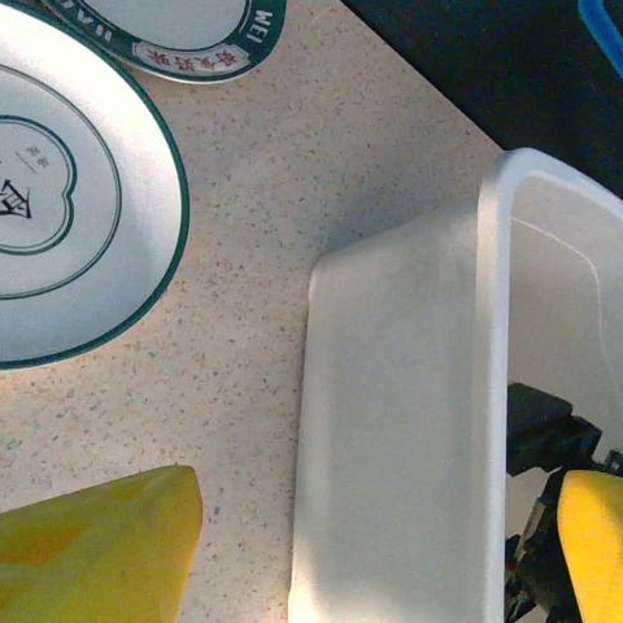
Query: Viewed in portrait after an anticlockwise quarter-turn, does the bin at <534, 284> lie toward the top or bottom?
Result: Top
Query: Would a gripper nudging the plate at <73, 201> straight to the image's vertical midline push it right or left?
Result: Right
